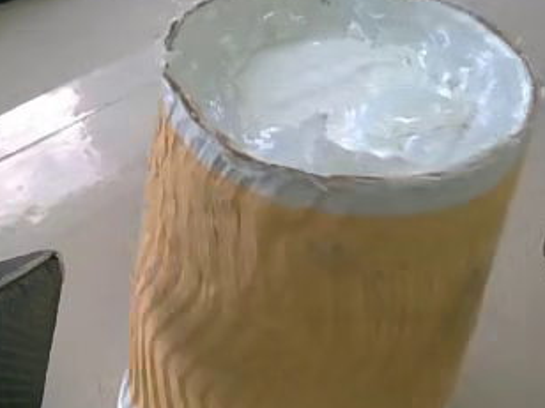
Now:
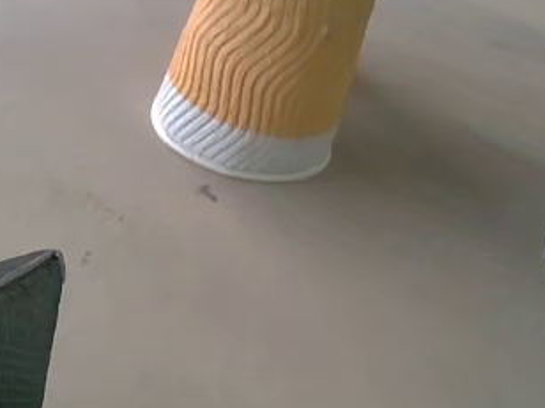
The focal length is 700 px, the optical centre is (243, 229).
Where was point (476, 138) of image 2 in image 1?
out of view
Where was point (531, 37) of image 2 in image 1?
out of view
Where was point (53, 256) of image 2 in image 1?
on the gripper
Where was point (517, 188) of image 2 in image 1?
out of view
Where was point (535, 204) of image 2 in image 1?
out of view
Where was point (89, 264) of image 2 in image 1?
out of view
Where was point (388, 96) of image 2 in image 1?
out of view
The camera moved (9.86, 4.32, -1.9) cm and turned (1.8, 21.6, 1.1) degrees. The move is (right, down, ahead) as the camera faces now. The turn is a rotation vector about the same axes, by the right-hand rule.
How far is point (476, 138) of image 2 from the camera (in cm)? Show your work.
In image 1: out of view, so can't triangulate
Estimated depth: about 32.9 cm
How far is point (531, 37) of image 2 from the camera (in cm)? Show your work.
In image 1: out of view, so can't triangulate
Estimated depth: about 47.2 cm
